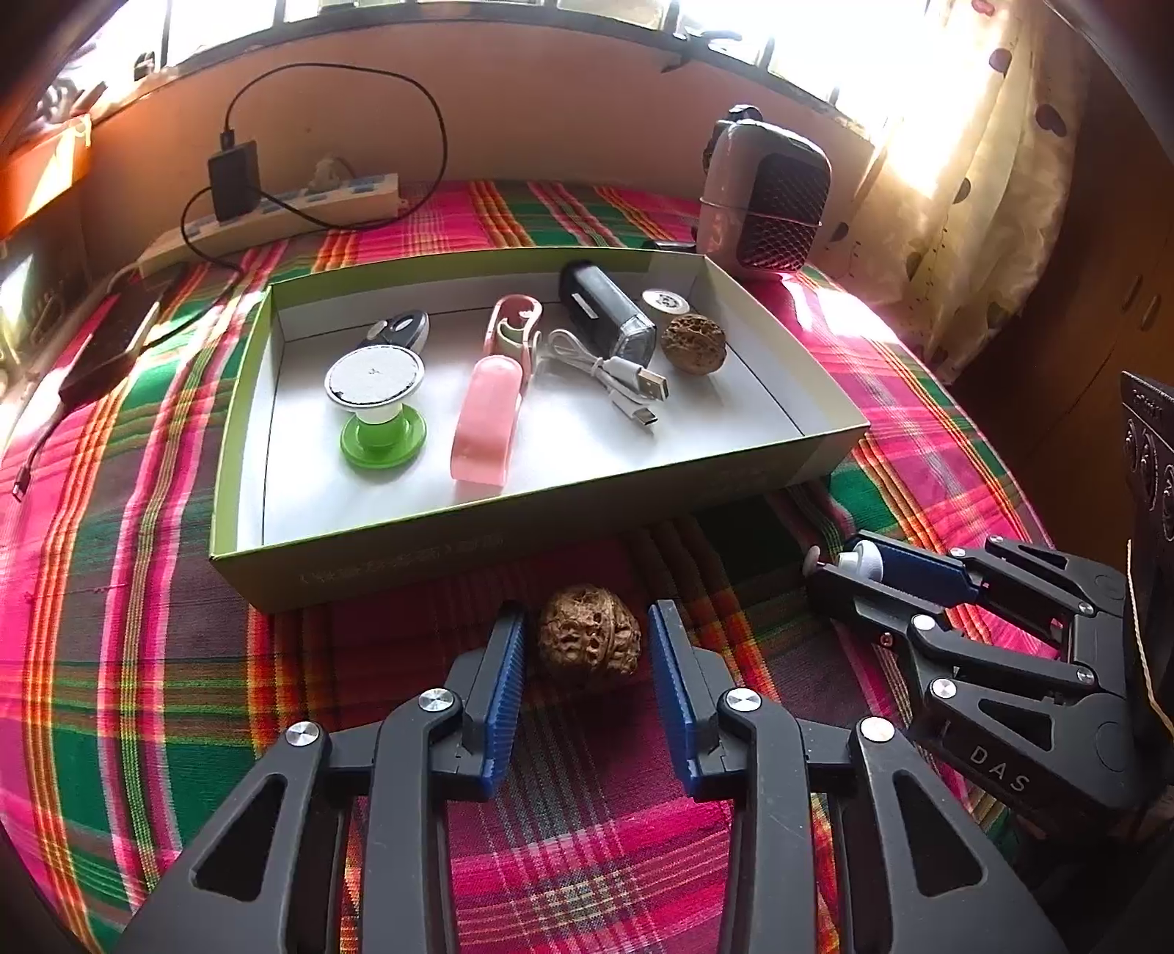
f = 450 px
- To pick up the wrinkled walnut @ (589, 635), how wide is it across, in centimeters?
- Roughly 2.7 cm.
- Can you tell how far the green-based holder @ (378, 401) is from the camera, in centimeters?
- Roughly 12.5 cm.
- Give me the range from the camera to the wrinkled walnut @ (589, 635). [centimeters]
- Roughly 10.6 cm.
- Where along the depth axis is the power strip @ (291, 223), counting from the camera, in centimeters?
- Roughly 25.7 cm.
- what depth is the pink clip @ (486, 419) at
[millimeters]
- Roughly 141 mm.
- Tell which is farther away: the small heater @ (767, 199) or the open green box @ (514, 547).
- The small heater.
